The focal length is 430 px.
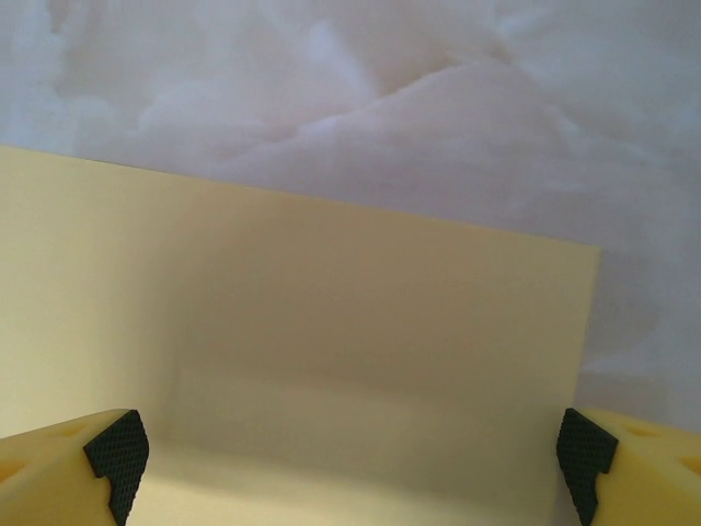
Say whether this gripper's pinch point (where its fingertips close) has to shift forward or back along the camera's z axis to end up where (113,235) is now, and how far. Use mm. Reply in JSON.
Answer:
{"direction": "forward", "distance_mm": 20}

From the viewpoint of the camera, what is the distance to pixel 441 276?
3.94 inches

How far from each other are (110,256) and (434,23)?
0.333 feet

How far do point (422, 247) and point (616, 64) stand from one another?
0.199 feet

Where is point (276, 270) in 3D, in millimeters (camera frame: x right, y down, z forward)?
(-18, 1, 106)

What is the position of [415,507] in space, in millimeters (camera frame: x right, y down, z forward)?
(15, 55, 98)

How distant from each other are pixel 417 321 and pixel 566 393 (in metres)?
0.036

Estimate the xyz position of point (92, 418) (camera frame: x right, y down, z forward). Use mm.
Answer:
(-51, 30, 84)

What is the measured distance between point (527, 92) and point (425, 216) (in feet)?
0.123

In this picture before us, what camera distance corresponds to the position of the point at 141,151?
0.371 feet

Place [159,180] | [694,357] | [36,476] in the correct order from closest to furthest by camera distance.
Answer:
[36,476] → [694,357] → [159,180]

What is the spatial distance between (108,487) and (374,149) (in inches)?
3.56

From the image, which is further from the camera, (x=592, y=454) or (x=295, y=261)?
(x=295, y=261)

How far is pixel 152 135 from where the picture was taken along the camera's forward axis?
113mm

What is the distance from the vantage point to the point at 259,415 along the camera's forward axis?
0.104 metres

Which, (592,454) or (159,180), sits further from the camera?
(159,180)

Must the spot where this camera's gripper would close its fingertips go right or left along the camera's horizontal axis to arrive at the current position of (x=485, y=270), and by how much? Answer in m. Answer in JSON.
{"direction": "right", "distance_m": 0.030}

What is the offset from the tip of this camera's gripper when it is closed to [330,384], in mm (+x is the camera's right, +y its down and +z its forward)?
(-5, -8, 9)

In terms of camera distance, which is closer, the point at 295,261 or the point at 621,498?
the point at 621,498

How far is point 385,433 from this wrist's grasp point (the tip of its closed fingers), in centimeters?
1.0

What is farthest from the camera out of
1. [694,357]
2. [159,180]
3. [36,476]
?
[159,180]

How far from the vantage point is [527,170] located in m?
0.099

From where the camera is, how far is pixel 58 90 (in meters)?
0.118

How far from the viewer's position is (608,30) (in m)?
0.098

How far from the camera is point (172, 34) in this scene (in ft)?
0.374

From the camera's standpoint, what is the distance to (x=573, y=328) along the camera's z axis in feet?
0.313

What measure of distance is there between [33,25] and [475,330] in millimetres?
146
